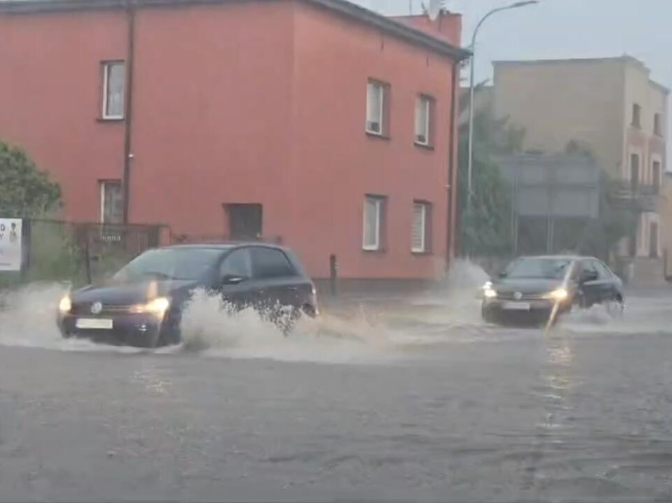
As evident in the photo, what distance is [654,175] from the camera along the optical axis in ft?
41.1

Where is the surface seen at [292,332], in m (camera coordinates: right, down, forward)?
(-0.56, 1.05, 17.63)

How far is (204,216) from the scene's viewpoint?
29.7 meters

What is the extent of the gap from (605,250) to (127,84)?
15.4m

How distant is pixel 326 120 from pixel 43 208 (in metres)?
6.58

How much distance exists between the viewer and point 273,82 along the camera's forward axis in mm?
28958

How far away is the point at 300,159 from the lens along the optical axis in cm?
2928

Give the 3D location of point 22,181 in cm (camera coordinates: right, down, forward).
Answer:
(-638, -142, 2771)

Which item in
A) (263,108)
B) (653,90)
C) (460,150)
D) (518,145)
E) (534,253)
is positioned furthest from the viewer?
(263,108)

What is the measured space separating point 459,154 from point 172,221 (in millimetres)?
8130

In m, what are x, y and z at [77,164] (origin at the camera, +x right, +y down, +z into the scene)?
(-5.92, -2.01, 31.21)

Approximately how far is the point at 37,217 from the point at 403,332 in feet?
30.0

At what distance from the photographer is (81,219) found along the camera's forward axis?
102 feet

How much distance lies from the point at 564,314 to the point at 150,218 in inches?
431

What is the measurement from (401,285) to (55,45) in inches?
378

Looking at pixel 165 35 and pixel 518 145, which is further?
pixel 165 35

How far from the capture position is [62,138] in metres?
31.5

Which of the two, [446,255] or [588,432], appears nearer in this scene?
[588,432]

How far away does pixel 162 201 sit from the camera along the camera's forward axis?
29.9m

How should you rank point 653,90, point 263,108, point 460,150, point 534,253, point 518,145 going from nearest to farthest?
point 653,90, point 518,145, point 534,253, point 460,150, point 263,108

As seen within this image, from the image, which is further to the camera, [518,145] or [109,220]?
[109,220]

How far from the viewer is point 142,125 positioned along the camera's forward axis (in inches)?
1192

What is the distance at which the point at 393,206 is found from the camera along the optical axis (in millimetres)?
31886
